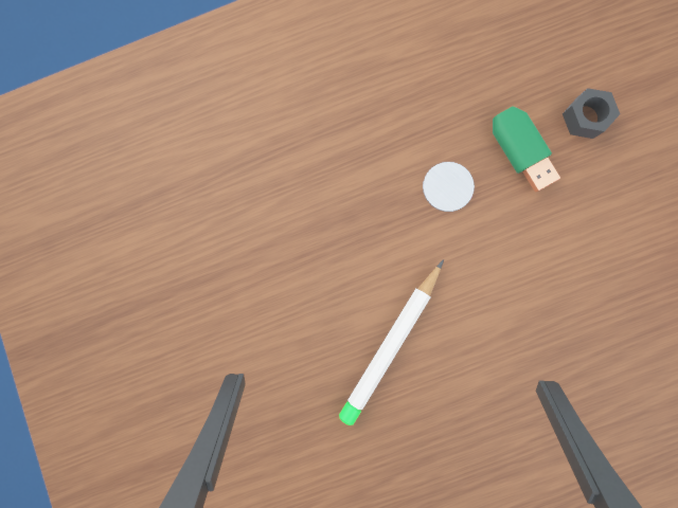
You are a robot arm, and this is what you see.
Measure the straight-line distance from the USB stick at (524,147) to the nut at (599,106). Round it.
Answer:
approximately 4 cm
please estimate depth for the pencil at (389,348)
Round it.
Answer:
approximately 20 cm
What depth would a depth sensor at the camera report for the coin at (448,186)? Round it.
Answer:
approximately 21 cm
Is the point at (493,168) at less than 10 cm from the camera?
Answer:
no
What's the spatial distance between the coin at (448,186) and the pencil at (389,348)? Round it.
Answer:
approximately 8 cm
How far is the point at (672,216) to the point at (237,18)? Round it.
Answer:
approximately 24 cm
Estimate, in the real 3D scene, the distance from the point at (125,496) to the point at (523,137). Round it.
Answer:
approximately 26 cm
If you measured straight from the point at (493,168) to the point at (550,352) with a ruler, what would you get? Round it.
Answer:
approximately 9 cm
